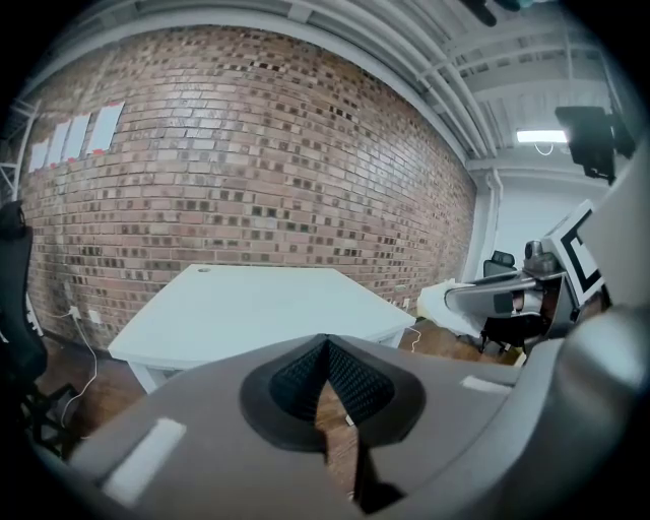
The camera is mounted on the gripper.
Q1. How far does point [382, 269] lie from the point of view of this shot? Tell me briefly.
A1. 119.7 cm, roughly.

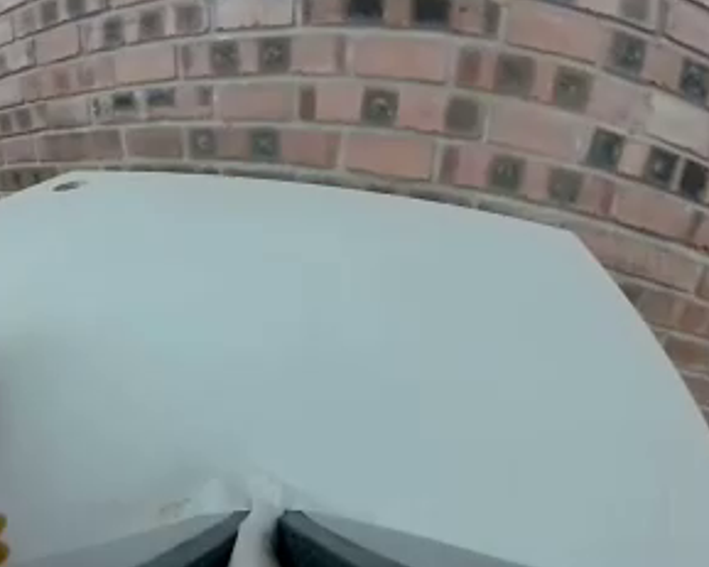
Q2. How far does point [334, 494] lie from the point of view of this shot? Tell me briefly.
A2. 12.7 cm, roughly.

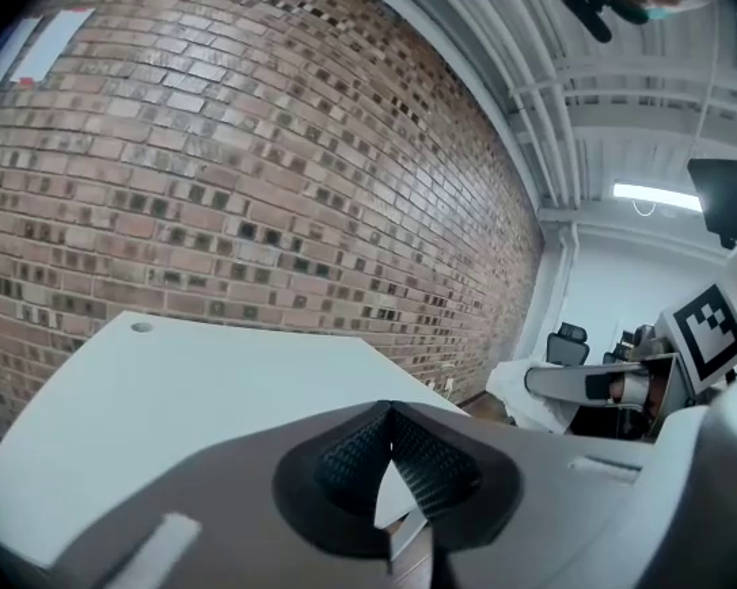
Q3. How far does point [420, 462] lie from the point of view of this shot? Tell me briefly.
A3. 7.4 cm, roughly.

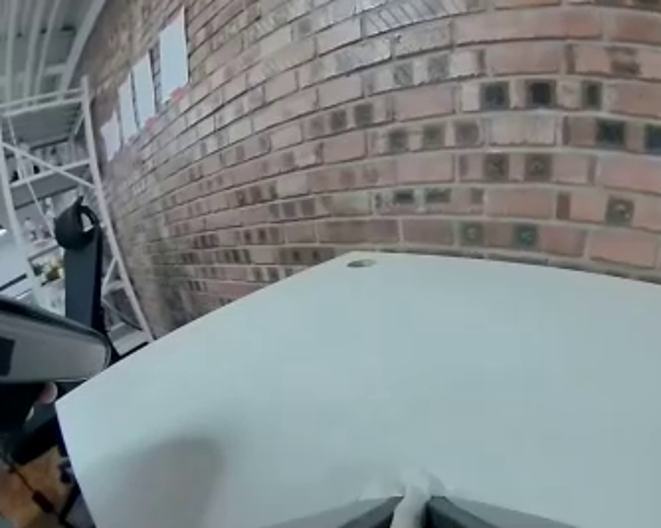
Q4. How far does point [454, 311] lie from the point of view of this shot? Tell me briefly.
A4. 31.2 cm, roughly.

